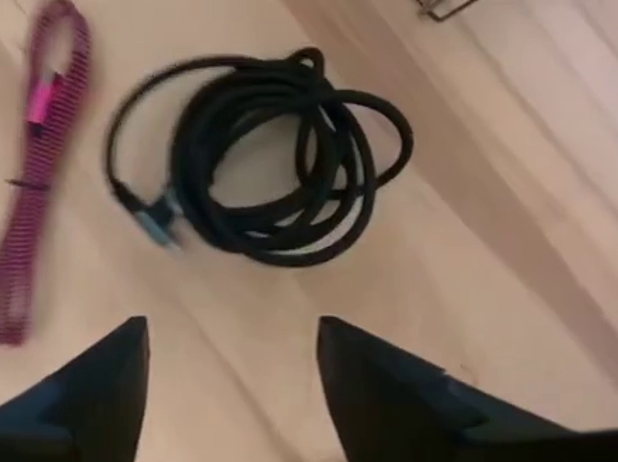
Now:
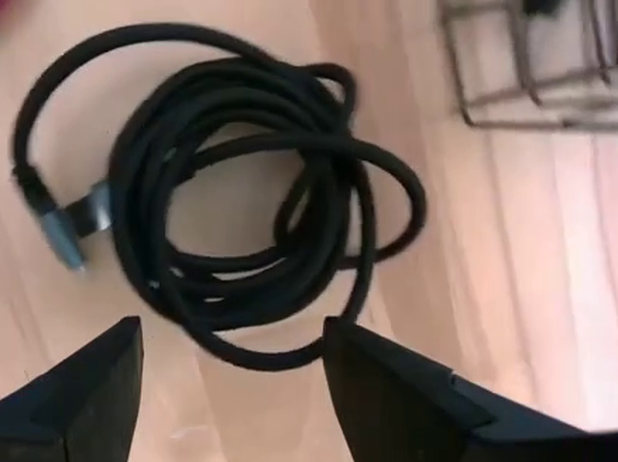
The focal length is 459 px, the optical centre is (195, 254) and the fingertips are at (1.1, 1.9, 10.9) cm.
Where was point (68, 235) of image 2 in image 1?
[159, 225]
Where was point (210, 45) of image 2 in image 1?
[210, 67]
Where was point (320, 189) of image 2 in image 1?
[320, 133]
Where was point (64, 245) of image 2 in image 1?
[159, 232]
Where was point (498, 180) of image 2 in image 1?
[489, 53]
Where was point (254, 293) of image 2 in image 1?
[291, 222]
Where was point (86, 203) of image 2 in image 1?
[164, 199]
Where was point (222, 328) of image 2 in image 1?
[273, 248]
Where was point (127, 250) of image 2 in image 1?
[197, 221]
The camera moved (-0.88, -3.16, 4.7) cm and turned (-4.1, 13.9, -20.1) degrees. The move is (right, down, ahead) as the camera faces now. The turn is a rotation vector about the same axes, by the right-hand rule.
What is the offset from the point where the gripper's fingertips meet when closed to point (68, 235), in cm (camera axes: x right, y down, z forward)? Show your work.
In image 1: (159, 225)
Lens distortion: small
Without the rotation = (159, 225) rotated by (4.1, -13.9, 20.1) degrees = (63, 159)
Parallax in y = 159 - 235 = -76 px
Pixels from centre = 159 - 254 = -95 px
Depth = (focal length * move down - pixels from centre * move ahead) / parallax = (459 * (-3.16) - (-95) * 4.7) / (-76) = (-1450.44 - (-446.5)) / (-76) = -1003.94 / (-76) = 13.2 cm
Right of the camera = (x - centre x) * depth / focal length = (68 - 195) * 13.2 / 459 = -3.7 cm
Down from the camera = (y - centre y) * depth / focal length = (235 - 254) * 13.2 / 459 = -0.5 cm
Offset = (right, down, depth) - fingertips = (-3.7, -0.5, 13.2) - (1.1, 1.9, 10.9) = (-4.8, -2.4, 2.3) cm
Would the fingertips close on that exact spot? no
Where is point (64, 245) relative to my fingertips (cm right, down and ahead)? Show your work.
In image 1: (159, 232)
Lens distortion: small
Without the rotation = (159, 232) rotated by (4.1, -13.9, 20.1) degrees = (61, 166)
Parallax in y = 166 - 245 = -79 px
Pixels from centre = 166 - 254 = -88 px
Depth = (focal length * move down - pixels from centre * move ahead) / parallax = (459 * (-3.16) - (-88) * 4.7) / (-79) = (-1450.44 - (-413.6)) / (-79) = -1036.84 / (-79) = 13.1 cm
Right of the camera = (x - centre x) * depth / focal length = (64 - 195) * 13.1 / 459 = -3.7 cm
Down from the camera = (y - centre y) * depth / focal length = (245 - 254) * 13.1 / 459 = -0.3 cm
Offset = (right, down, depth) - fingertips = (-3.7, -0.3, 13.1) - (1.1, 1.9, 10.9) = (-4.8, -2.2, 2.2) cm
Would the fingertips close on that exact spot? no
